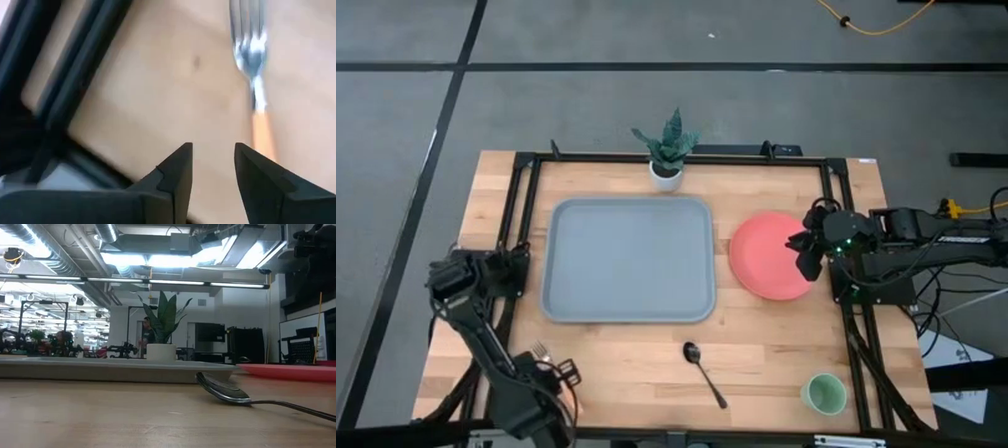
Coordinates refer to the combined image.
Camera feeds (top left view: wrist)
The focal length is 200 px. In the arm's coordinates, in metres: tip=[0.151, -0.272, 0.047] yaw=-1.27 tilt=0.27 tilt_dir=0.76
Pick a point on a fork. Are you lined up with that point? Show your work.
Fork: pixel (254, 81)
Where the gripper would land: (213, 128)
Offset right in the image ≈ 0.032 m
Offset up in the image ≈ 0.039 m
Image right, in the arm's axes = (cos(yaw), sin(yaw)) = (cos(-1.27), sin(-1.27)) = (0.296, -0.955)
Image up, in the arm's axes = (-sin(yaw), cos(yaw)) = (0.955, 0.296)
Move = offset right * image right + offset up * image up = 0.032 * (0.296, -0.955) + 0.039 * (0.955, 0.296) = (0.047, -0.019) m
New position = tip + move = (0.151, -0.272) + (0.047, -0.019) = (0.198, -0.291) m
Length of the move = sqrt(0.047^2 + (-0.019)^2) = 0.051 m
Lined up (within 0.02 m)? 0.051 >= 0.02, so no
